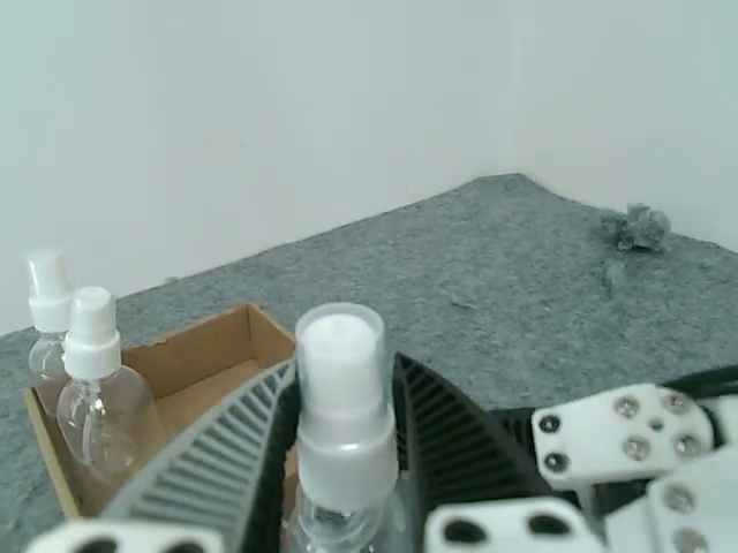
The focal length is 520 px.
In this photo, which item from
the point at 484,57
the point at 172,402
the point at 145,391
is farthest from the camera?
the point at 484,57

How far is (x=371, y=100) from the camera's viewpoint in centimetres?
61.2

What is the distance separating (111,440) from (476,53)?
25.32 inches

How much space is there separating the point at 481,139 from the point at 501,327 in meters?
0.400

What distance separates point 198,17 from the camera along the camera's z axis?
0.453m

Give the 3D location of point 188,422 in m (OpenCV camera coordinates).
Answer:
(-0.123, 0.099, 0.358)

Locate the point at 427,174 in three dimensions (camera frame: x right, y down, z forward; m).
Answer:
(0.082, -0.145, 0.725)

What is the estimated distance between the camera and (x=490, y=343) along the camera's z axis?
0.445 metres

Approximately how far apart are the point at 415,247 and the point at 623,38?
35.8cm

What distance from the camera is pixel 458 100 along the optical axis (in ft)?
2.330

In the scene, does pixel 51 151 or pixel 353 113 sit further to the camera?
pixel 353 113

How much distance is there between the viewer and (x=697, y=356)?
43.7cm

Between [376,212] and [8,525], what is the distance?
506mm

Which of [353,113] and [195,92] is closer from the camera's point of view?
[195,92]

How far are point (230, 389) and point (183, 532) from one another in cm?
32.8

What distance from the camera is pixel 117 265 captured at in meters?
0.487

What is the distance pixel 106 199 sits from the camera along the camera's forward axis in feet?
1.505

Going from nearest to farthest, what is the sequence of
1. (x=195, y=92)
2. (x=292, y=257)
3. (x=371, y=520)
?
(x=371, y=520), (x=195, y=92), (x=292, y=257)

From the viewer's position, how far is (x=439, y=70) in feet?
2.186

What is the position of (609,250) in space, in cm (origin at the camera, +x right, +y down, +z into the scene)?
(28.0, -3.2, 60.7)

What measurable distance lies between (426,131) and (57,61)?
0.432 metres

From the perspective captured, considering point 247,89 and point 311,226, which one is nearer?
point 247,89

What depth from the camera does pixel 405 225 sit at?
2.171ft
